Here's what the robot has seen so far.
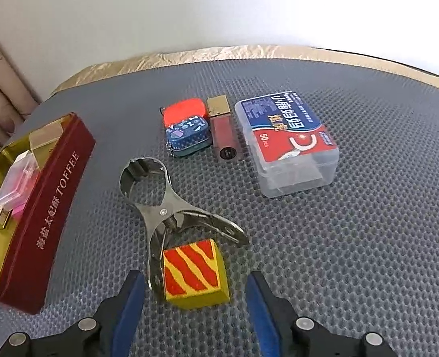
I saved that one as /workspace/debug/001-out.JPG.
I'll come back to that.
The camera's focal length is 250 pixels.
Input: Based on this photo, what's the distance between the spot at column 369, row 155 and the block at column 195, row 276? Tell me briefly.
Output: Straight line: 180 millimetres.
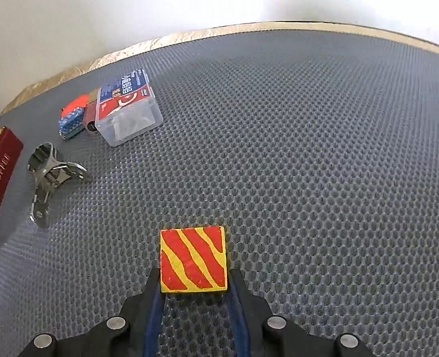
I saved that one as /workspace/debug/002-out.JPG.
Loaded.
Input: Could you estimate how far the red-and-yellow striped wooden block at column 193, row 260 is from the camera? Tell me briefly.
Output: Maybe 112 millimetres.
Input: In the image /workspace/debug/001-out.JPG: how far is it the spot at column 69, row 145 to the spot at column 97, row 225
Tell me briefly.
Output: Estimated: 109 millimetres.
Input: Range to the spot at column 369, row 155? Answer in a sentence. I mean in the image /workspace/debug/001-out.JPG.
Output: Its depth is about 193 millimetres.
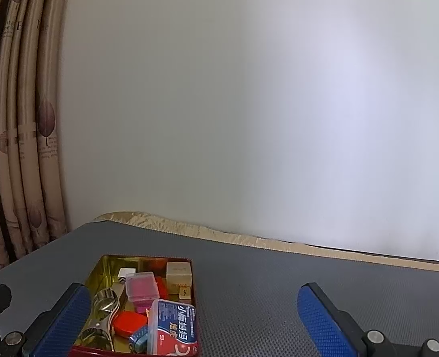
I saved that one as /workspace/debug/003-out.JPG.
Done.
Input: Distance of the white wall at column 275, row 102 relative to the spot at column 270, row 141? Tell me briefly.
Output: Around 111 millimetres, point to point.
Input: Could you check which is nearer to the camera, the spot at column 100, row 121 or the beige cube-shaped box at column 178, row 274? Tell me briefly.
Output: Going with the beige cube-shaped box at column 178, row 274.
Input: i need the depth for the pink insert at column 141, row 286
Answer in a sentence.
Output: It's roughly 355 millimetres from the lens.
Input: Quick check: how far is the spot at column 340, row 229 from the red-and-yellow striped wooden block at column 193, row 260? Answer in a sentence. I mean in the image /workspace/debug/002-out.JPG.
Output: The distance is about 93 millimetres.
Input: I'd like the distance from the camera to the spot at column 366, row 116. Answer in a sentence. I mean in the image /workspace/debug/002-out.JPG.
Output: It's roughly 195 millimetres from the lens.
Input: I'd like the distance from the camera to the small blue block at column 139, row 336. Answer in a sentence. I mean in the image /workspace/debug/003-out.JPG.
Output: It's about 255 millimetres away.
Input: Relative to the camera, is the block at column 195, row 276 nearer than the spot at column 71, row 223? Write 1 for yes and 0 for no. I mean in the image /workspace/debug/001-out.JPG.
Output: 1
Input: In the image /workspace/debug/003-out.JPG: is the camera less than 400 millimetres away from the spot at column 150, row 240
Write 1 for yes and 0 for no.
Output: 0
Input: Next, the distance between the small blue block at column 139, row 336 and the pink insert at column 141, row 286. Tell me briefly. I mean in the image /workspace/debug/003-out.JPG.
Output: Around 107 millimetres, point to point.
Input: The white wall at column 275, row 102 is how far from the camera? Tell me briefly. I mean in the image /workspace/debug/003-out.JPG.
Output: Approximately 638 millimetres.
